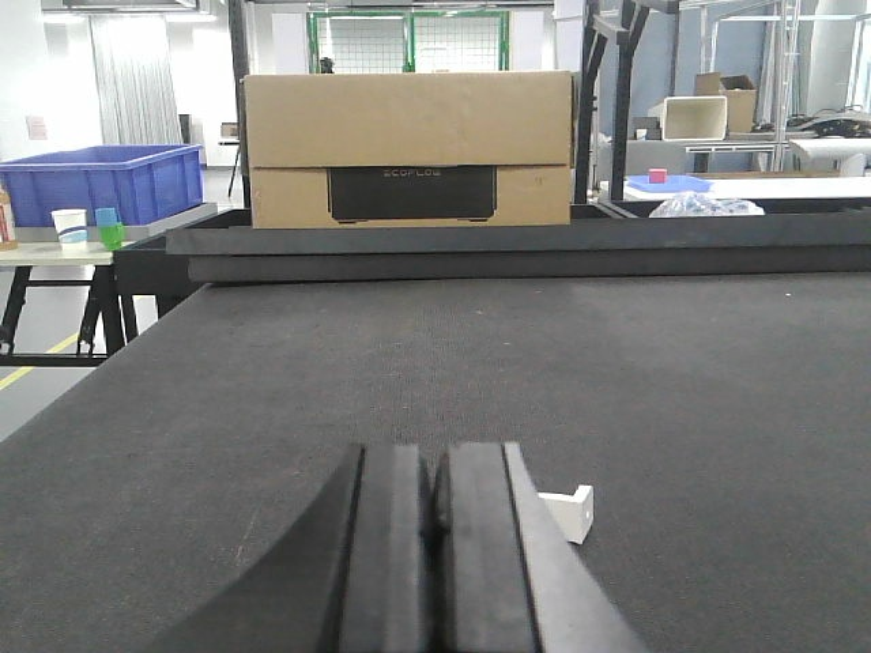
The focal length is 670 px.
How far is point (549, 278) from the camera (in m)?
0.95
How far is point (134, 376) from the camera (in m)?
0.64
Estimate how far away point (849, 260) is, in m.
0.94
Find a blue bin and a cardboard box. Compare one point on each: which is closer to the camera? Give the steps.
Blue bin: at (153, 182), depth ≈ 155.7 cm
Cardboard box: at (455, 148), depth ≈ 93.1 cm
Depths: 93.1 < 155.7
Closer: cardboard box
